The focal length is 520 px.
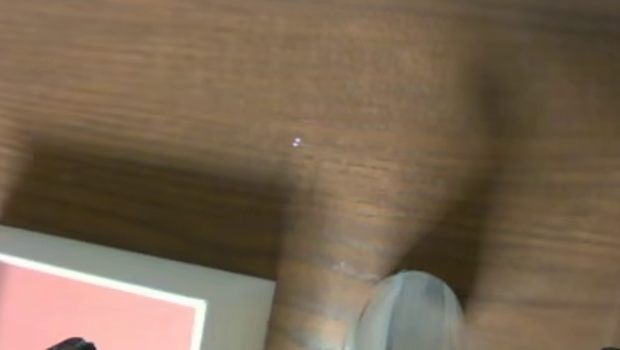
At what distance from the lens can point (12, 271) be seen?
330mm

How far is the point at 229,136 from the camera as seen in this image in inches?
12.08

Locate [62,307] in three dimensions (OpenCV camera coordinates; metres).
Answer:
(-0.149, 0.080, 0.320)

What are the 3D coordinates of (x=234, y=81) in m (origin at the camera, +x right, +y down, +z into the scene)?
(-0.043, -0.054, 0.310)

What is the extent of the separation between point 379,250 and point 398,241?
0.012m

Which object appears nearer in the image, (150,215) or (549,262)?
(549,262)

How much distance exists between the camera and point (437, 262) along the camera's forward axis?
10.69 inches

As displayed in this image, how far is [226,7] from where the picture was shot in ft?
1.038

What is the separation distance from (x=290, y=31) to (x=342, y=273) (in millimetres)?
141

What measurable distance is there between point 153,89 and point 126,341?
149mm

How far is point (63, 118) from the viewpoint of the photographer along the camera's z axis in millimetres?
334

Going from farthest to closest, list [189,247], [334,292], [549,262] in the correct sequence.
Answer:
[189,247] → [334,292] → [549,262]

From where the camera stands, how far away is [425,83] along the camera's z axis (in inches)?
11.17

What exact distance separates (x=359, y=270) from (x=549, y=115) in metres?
0.129

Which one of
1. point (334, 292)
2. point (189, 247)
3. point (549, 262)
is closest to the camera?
point (549, 262)

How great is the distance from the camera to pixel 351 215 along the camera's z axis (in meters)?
0.285

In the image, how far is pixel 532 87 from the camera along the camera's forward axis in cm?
27.0

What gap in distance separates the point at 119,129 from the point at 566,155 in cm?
25.5

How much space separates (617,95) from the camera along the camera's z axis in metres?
0.260

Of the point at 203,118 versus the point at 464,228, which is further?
the point at 203,118

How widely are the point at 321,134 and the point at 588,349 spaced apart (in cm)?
17.7

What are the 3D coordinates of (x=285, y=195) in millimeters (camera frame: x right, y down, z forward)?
(-13, 12, 295)

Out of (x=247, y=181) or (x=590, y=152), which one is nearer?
(x=590, y=152)
